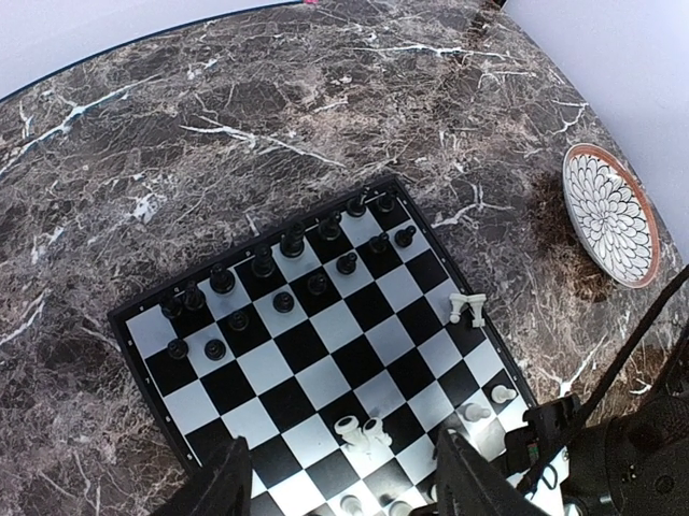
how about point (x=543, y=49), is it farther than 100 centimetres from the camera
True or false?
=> False
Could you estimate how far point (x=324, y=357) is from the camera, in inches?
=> Point (x=324, y=357) sits about 10.7 inches away.
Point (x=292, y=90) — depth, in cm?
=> It's 37.4 centimetres away.
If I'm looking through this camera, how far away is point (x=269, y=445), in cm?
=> The camera is 24.1 centimetres from point (x=269, y=445).
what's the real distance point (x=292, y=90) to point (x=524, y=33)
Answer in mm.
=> Around 517 millimetres, point to point.
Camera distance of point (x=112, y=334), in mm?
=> Depth: 257 millimetres.
